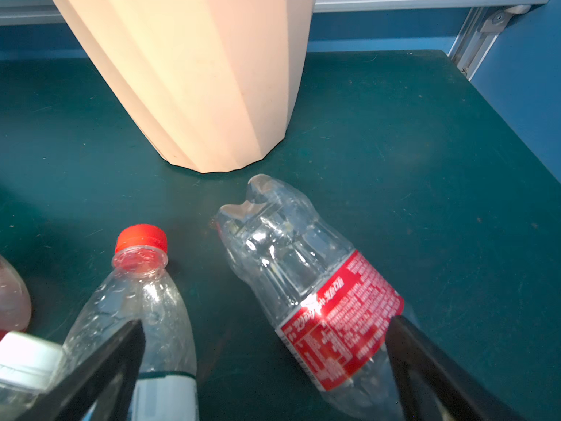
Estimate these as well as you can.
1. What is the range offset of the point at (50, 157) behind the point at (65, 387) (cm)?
17.6 centimetres.
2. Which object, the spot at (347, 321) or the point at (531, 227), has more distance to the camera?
The point at (531, 227).
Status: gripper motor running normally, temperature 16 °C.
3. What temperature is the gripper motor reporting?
16 °C
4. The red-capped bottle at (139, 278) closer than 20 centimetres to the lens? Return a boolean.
True
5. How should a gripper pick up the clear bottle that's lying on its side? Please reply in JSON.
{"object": "clear plastic bottle lying on its side", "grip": "close the fingers across the middle of its body", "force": "gentle, since thin plastic dents easily", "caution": "it may roll when touched"}
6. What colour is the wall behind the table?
The wall is blue.
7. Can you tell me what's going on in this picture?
Several plastic bottles sit on a dark green surface near a pale, tapered container, with two dark gripper fingers reaching in from the bottom edge.
